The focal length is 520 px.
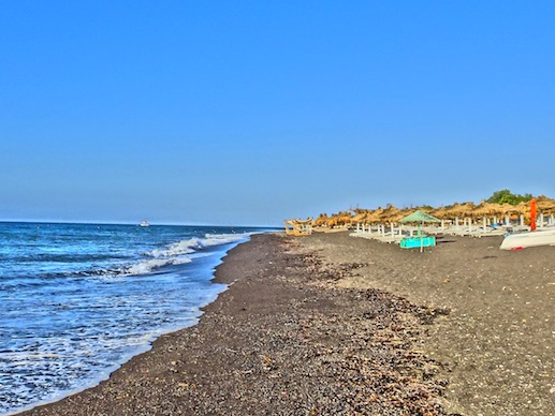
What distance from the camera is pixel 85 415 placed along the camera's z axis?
22.5 ft

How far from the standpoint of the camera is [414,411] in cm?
613

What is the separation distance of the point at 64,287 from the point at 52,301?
4.33m

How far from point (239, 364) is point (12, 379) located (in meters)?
3.66

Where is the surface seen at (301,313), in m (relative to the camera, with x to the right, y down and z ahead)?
(0.63, 2.73, 13.37)

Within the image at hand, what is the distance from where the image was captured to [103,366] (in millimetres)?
9443

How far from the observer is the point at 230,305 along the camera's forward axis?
51.9ft

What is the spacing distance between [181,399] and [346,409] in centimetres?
228

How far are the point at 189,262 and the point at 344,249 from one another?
10989mm

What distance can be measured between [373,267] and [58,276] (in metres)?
15.7

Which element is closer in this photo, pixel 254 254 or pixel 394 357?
pixel 394 357

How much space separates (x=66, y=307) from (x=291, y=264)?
48.9 feet

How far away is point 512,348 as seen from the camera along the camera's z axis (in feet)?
27.1

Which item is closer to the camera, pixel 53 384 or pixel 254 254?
pixel 53 384

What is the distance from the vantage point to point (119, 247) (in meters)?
57.0

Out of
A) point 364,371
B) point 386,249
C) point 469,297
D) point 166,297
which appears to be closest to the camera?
point 364,371

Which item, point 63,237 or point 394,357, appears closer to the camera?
point 394,357

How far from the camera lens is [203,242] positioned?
67020 millimetres

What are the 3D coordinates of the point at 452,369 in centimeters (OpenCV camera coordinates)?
(265, 244, 768)

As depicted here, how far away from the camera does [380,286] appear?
57.2 ft

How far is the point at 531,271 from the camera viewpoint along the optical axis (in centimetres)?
1547

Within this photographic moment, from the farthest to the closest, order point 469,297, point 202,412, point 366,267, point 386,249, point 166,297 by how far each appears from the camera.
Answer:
point 386,249 > point 366,267 > point 166,297 > point 469,297 > point 202,412

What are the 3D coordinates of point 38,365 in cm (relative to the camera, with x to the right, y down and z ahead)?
(-424, 280, 965)
